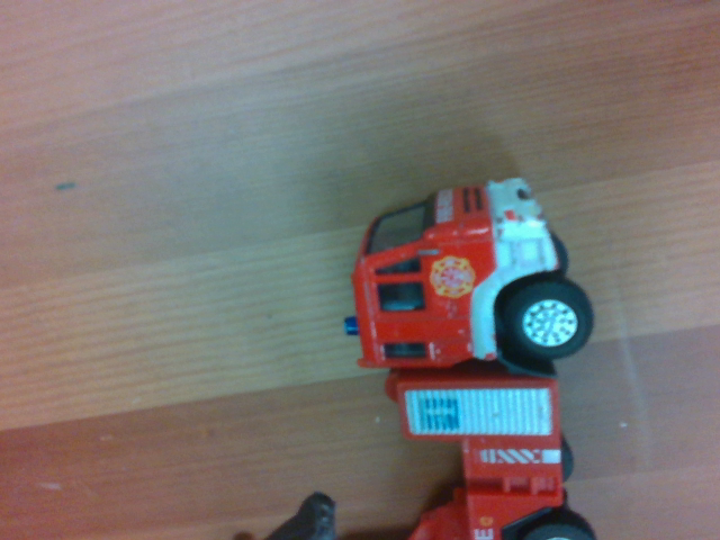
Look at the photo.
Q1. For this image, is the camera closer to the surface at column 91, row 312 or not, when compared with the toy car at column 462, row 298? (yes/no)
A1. no

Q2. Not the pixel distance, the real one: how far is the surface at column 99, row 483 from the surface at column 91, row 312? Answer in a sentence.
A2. Going straight from the surface at column 99, row 483 to the surface at column 91, row 312 covers 53 mm.

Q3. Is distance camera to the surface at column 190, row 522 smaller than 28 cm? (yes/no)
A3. yes

